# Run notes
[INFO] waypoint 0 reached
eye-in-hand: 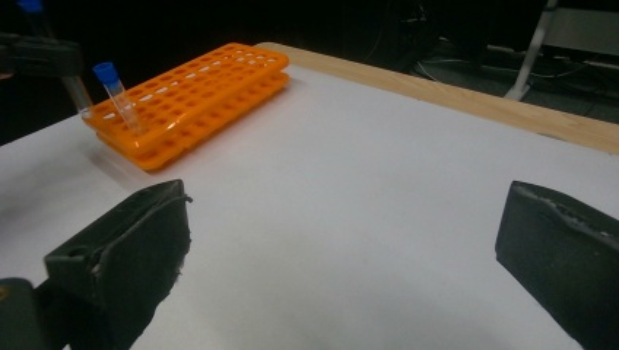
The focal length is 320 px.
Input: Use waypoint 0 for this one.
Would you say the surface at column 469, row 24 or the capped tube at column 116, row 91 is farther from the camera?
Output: the surface at column 469, row 24
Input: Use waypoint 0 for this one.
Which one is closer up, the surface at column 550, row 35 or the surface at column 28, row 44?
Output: the surface at column 28, row 44
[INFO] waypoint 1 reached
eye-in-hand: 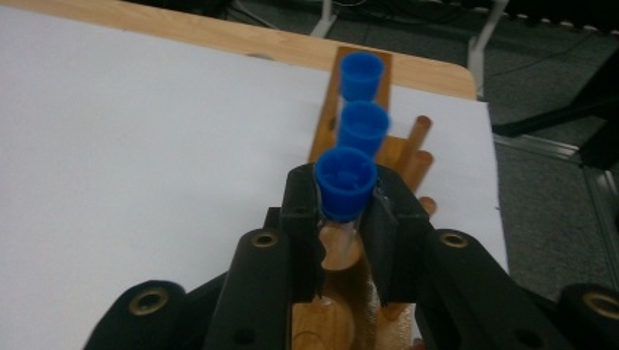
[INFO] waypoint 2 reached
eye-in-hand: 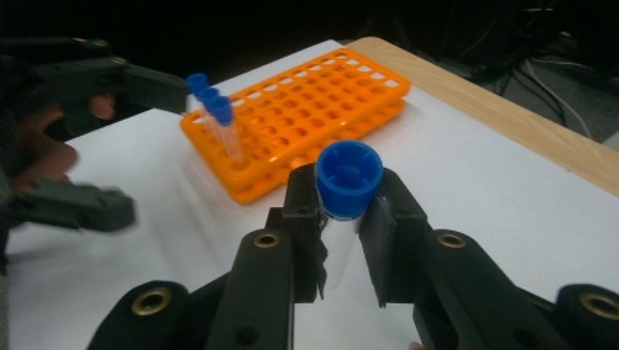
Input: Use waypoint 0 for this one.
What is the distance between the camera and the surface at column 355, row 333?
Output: 8.2 inches
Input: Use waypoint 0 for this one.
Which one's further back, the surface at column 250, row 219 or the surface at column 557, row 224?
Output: the surface at column 250, row 219
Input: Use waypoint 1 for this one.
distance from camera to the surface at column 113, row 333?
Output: 2.0 inches
